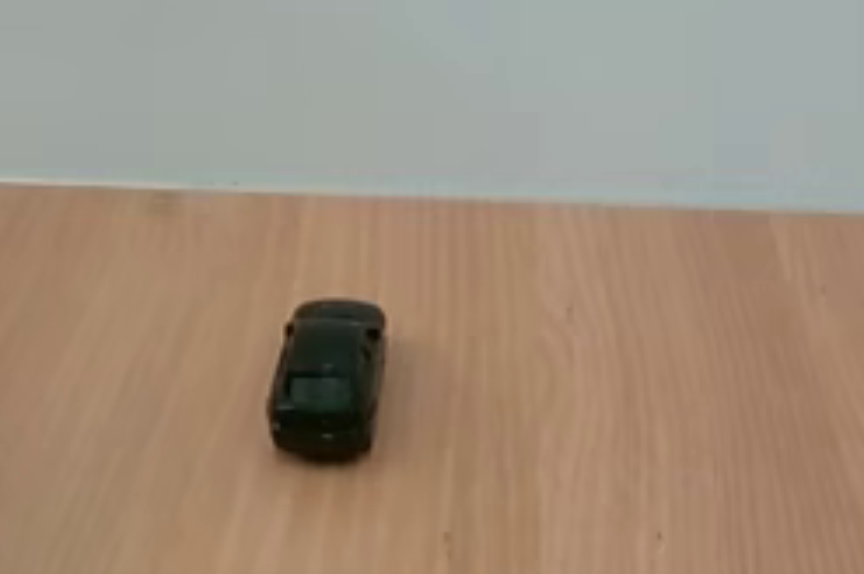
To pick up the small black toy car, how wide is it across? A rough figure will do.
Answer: Around 3 cm
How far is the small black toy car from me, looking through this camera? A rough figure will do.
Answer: Around 35 cm
